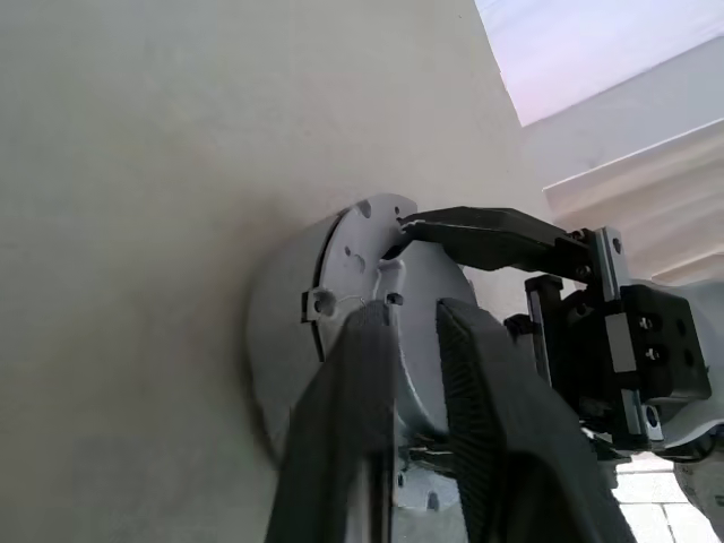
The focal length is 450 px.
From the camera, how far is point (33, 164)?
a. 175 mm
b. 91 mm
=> b
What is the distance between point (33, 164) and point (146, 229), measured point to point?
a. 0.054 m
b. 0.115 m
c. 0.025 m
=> c
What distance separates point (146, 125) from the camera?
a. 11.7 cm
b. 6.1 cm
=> a
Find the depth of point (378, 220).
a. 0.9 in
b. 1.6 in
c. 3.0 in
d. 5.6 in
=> d
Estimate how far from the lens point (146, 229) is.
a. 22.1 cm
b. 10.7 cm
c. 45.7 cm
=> b
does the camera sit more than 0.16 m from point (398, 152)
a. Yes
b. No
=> a
